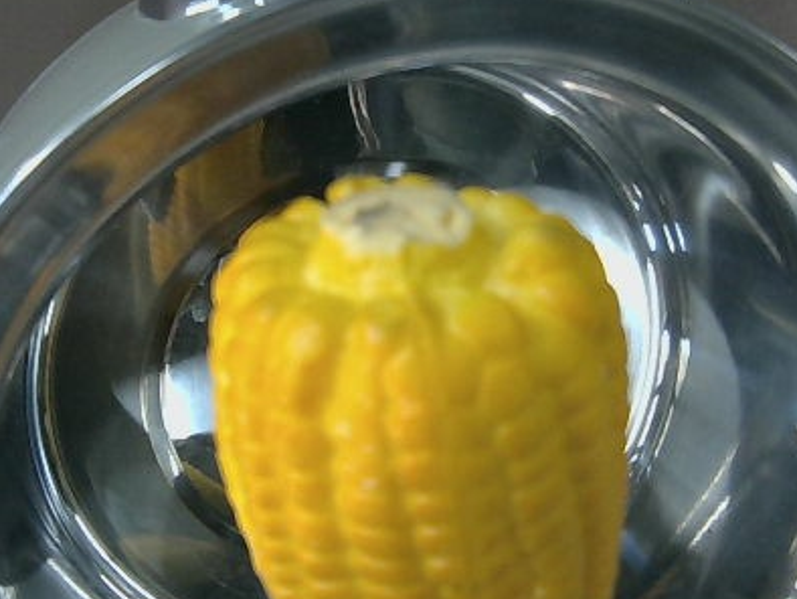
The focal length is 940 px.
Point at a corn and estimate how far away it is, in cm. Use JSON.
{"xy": [417, 345], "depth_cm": 10.7}
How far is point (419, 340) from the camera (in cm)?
10.7
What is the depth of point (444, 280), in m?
0.11
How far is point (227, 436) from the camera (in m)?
0.12
